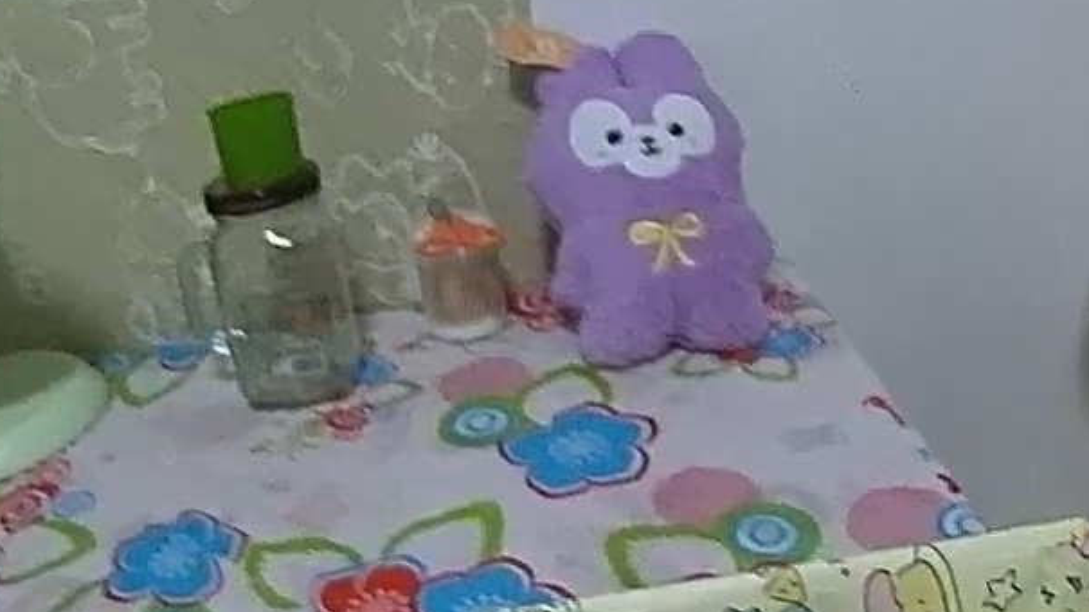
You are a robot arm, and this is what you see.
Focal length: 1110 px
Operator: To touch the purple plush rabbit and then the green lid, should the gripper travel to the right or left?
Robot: Left.
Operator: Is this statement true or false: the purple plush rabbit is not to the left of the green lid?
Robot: True.
